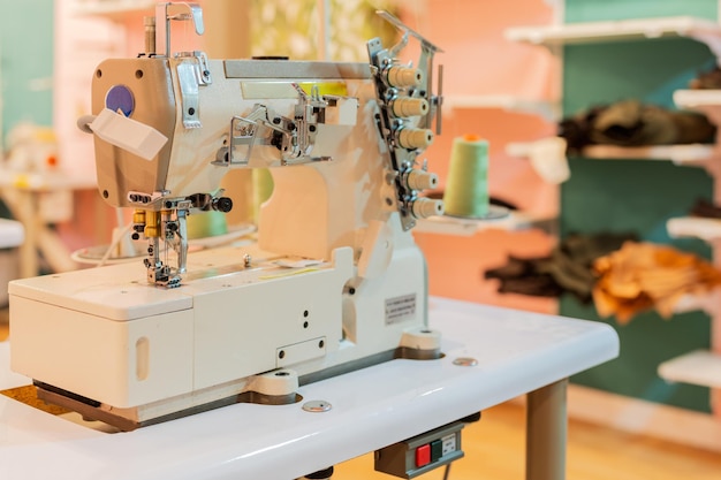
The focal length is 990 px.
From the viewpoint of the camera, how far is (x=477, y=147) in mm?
2199

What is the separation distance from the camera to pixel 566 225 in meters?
3.94

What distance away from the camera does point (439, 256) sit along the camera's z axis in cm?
441

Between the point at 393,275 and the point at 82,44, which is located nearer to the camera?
the point at 393,275

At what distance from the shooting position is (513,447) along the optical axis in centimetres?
353

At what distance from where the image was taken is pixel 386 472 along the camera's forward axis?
1560 millimetres

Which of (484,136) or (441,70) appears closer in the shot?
(441,70)

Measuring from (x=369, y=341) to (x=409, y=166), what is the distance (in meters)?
0.31

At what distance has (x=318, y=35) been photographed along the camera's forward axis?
187cm

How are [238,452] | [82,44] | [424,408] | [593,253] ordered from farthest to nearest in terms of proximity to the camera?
[82,44], [593,253], [424,408], [238,452]

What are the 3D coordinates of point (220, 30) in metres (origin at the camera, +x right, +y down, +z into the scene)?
(-0.40, -0.60, 2.85)

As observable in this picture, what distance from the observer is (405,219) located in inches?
69.0

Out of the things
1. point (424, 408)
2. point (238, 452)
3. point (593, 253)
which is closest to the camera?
point (238, 452)

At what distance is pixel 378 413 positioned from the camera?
4.77 feet

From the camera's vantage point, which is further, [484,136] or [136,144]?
[484,136]

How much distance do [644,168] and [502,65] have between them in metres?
0.77

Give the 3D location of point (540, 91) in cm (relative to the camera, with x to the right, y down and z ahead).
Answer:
(72, -59, 397)

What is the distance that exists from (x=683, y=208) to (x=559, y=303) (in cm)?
68

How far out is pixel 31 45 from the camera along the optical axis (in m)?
5.86

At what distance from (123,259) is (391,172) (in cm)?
51

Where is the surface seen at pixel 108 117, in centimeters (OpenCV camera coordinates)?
(-35, -17, 140)

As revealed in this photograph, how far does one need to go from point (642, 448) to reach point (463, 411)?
2.19 metres

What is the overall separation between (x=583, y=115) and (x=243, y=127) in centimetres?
230
